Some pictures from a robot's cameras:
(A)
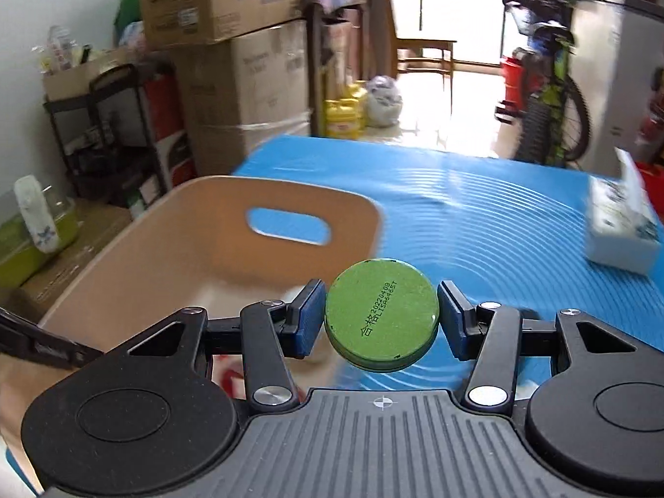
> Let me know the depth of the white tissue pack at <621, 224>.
It's roughly 35.9 centimetres from the lens.
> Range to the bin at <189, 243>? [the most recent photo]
It's roughly 31.7 centimetres from the lens.
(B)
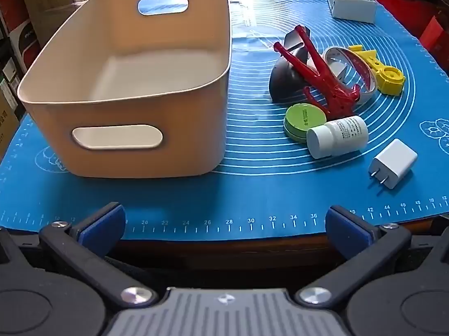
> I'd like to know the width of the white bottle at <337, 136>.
Probably around 3.7 centimetres.
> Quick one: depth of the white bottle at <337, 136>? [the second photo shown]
It's about 29.4 centimetres away.
